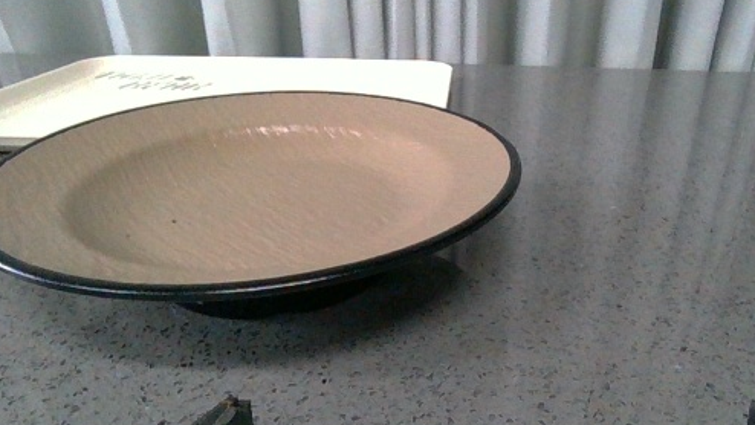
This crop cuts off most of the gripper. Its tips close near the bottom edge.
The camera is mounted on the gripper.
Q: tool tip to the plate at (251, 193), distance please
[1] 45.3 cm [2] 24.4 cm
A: [2]
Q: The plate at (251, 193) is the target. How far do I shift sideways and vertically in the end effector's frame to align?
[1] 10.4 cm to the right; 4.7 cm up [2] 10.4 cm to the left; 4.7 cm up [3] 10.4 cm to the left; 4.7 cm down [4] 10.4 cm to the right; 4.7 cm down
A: [3]
